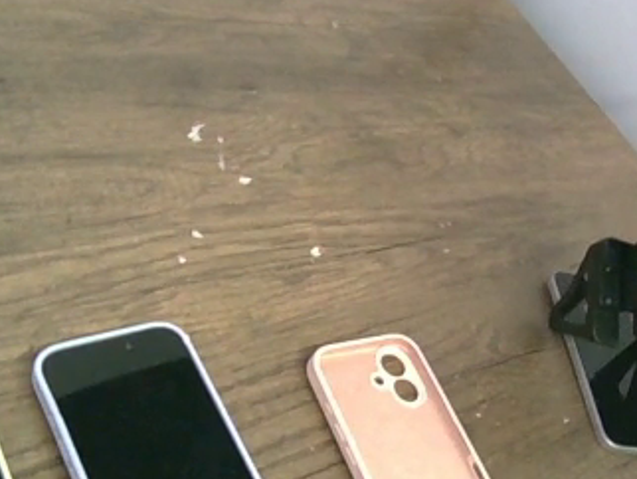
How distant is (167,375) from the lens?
38.1 cm

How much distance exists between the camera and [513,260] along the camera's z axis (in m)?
0.579

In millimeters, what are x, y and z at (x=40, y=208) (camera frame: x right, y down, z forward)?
(-147, -16, 430)

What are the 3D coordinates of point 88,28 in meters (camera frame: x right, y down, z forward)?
(-0.153, -0.140, 0.545)

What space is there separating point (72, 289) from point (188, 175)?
11.9 cm

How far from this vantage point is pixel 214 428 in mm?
372

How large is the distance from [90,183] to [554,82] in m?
0.538

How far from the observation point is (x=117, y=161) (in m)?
0.477

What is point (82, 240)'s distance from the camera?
42.8cm

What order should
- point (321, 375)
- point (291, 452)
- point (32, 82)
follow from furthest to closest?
point (32, 82)
point (321, 375)
point (291, 452)

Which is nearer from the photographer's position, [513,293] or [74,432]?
[74,432]

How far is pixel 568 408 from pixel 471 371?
7.7cm

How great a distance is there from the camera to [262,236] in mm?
484

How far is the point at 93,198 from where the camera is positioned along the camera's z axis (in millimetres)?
450

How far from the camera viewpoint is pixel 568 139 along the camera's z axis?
74.3 cm

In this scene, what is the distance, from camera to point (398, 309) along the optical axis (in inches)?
19.41

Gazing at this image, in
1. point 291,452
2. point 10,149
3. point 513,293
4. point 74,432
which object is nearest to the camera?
point 74,432

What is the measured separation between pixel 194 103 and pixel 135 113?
1.82 inches

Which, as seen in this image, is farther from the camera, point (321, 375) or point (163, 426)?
point (321, 375)

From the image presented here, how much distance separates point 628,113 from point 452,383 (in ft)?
1.720

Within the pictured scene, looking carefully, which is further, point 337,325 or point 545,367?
point 545,367

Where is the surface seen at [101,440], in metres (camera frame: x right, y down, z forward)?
(-0.094, 0.088, 0.347)

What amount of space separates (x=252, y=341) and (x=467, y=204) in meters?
0.243
